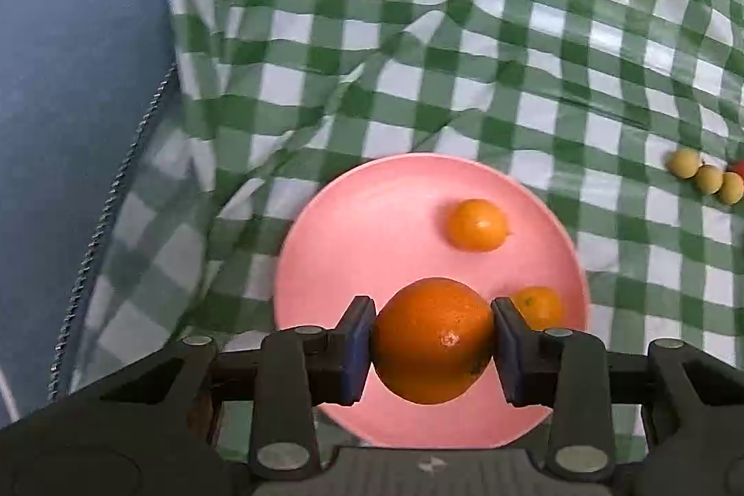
Q1. To be at the pink plate at [367, 236], must the blue cushion at [37, 45] go farther from the camera or closer to it?
A1. farther

Q2. To get to the blue cushion at [37, 45], must the small fruit at [477, 226] move right or left in the picture?
A2. left

Q3. Judging by the photo, is the blue cushion at [37, 45] more to the left or more to the right than the pink plate at [367, 236]?
A3. left

Q4. The small fruit at [477, 226] is where the blue cushion at [37, 45] needs to go. Does it have to move closer to the camera or farther from the camera?
A4. farther

Q5. To drag the blue cushion at [37, 45] across to the small fruit at [477, 226], does it go up or down in the image?
A5. down

Q6. Is the small fruit at [477, 226] too wide for a 6.1 centimeters grip? Answer yes or no.
A6. no

Q7. Moving the blue cushion at [37, 45] toward the pink plate at [367, 236]: up or down, as seen in the picture?
A7. down

